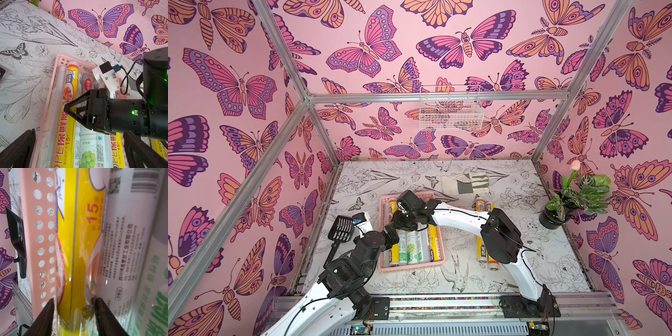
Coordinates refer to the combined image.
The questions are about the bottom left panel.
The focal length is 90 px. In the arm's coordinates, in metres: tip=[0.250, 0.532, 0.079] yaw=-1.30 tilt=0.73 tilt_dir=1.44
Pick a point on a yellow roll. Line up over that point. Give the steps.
Yellow roll: at (71, 255)
Where the gripper would land: (76, 304)
Error right in the picture ≈ 0.009 m (measured in the arm's xy plane; from this camera angle, the point appears left of the landing spot)
Error up in the picture ≈ 0.052 m
Picture right, in the arm's axes = (cos(yaw), sin(yaw)) = (cos(-1.30), sin(-1.30)) = (0.267, -0.964)
Picture up, in the arm's axes = (-sin(yaw), cos(yaw)) = (0.964, 0.267)
Move = error right · picture right + error up · picture up = 0.009 · (0.267, -0.964) + 0.052 · (0.964, 0.267) = (0.053, 0.005) m
Goal = tip + move = (0.250, 0.532) + (0.053, 0.005) = (0.303, 0.537) m
Distance to move = √(0.053² + 0.005²) = 0.053 m
Already lined up (within 0.02 m)? 0.053 ≥ 0.02, so no
